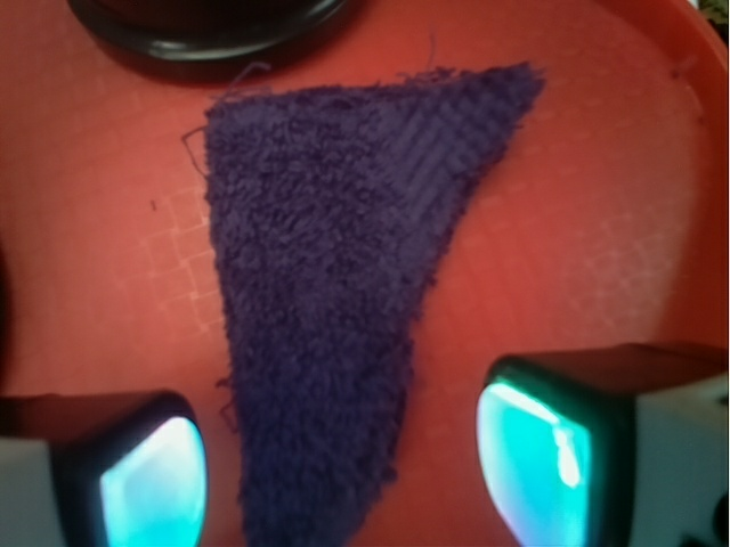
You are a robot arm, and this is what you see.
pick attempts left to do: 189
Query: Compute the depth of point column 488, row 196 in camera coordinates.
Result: 9.9 centimetres
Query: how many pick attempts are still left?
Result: there are 189 pick attempts left.
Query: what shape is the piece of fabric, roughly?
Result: roughly a tapered wedge
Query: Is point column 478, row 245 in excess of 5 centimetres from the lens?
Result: Yes
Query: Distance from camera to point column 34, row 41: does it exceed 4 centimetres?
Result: Yes
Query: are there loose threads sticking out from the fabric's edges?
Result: yes, there are
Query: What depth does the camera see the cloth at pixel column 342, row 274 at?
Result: 8.5 centimetres
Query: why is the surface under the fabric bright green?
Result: it's not green, the surface under the fabric is red-orange.
